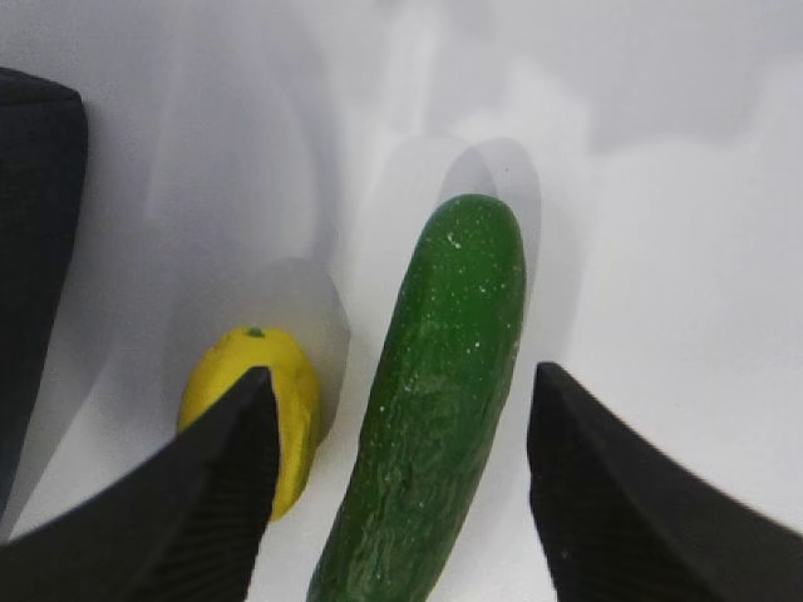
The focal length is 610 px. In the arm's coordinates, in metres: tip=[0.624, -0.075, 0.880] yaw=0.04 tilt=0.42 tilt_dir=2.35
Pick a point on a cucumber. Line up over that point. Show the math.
Cucumber: pixel (442, 381)
Spot straight below the gripper: (455, 340)
Gap right in the image ≈ -0.003 m
Gap up in the image ≈ -0.012 m
Image right, in the arm's axes = (cos(yaw), sin(yaw)) = (cos(0.04), sin(0.04)) = (0.999, 0.040)
Image up, in the arm's axes = (-sin(yaw), cos(yaw)) = (-0.040, 0.999)
Move = gap right × image right + gap up × image up = -0.003 × (0.999, 0.040) + (-0.012) × (-0.040, 0.999) = (-0.003, -0.012) m
Target = tip + move = (0.624, -0.075) + (-0.003, -0.012) = (0.621, -0.087) m
Length of the move = √((-0.003)² + (-0.012)²) = 0.012 m
Lined up before moving (within 0.02 m)? 0.012 < 0.02, so yes
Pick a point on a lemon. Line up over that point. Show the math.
Lemon: pixel (246, 348)
Spot straight below the gripper: (455, 340)
Gap right in the image ≈ -0.074 m
Gap up in the image ≈ -0.009 m
Image right, in the arm's axes = (cos(yaw), sin(yaw)) = (cos(0.04), sin(0.04)) = (0.999, 0.040)
Image up, in the arm's axes = (-sin(yaw), cos(yaw)) = (-0.040, 0.999)
Move = gap right × image right + gap up × image up = -0.074 × (0.999, 0.040) + (-0.009) × (-0.040, 0.999) = (-0.074, -0.012) m
Target = tip + move = (0.624, -0.075) + (-0.074, -0.012) = (0.550, -0.087) m
Length of the move = √((-0.074)² + (-0.012)²) = 0.075 m
Lined up before moving (within 0.02 m)? 0.075 ≥ 0.02, so no
